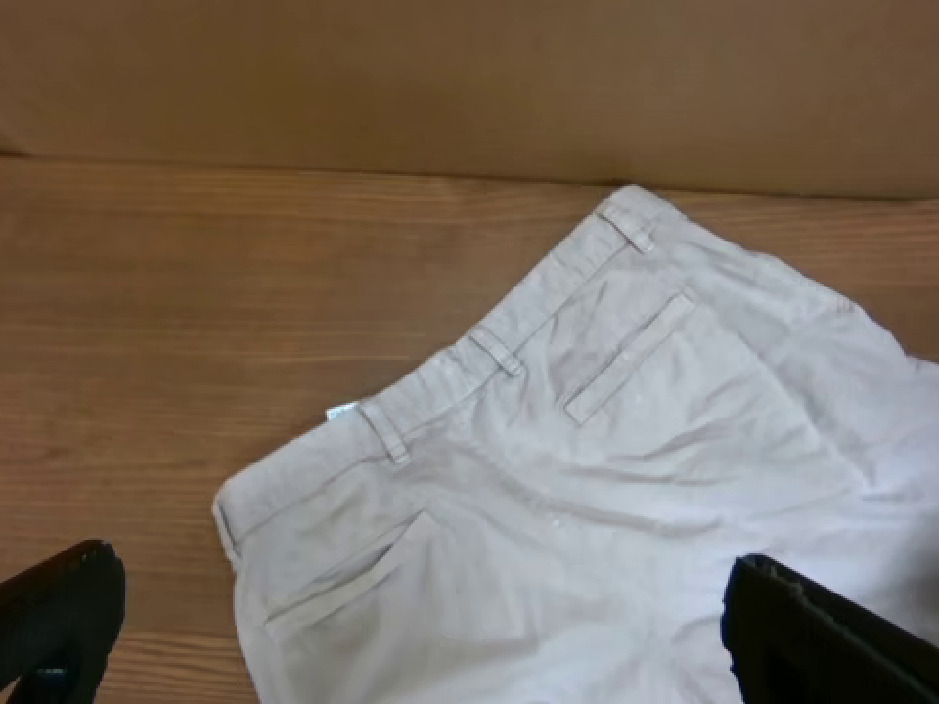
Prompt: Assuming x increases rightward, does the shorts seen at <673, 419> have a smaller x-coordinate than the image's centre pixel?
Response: no

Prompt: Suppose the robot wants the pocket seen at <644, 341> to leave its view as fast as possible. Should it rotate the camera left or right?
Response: left

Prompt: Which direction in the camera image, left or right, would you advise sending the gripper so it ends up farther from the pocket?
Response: left

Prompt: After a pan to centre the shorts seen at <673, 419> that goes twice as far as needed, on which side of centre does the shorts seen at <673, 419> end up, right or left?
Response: left

